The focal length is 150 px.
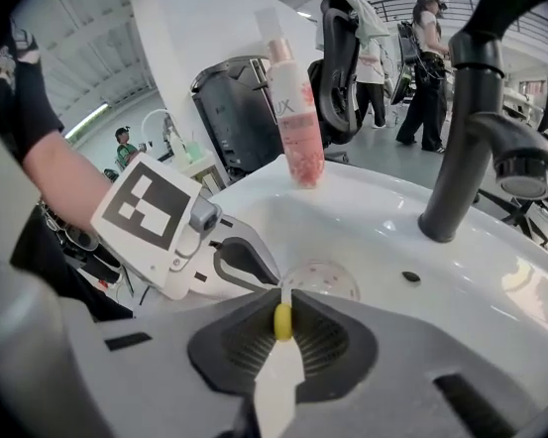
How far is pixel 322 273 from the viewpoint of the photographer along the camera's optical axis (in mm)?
185

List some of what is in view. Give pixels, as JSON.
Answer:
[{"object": "cup", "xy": [322, 277]}]

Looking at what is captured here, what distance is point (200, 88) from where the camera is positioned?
964mm

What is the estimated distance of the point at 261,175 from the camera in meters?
0.325

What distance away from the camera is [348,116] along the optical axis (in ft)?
2.191

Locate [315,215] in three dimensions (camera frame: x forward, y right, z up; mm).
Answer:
(203, 58, 5)

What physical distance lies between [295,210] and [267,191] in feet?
0.233

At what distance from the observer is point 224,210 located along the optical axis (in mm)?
269

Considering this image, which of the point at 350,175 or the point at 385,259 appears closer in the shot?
the point at 385,259

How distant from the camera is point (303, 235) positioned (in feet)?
0.764

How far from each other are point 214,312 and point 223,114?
137.4cm

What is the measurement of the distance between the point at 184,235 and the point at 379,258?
7.84 inches

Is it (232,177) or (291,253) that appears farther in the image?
(232,177)

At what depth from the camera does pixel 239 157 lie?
4.224 ft

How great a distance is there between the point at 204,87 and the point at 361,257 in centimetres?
153.3

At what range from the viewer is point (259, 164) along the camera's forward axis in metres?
1.260

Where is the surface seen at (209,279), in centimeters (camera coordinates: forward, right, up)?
(13.1, -6.1, -5.7)

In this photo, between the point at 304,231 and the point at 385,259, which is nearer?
the point at 385,259
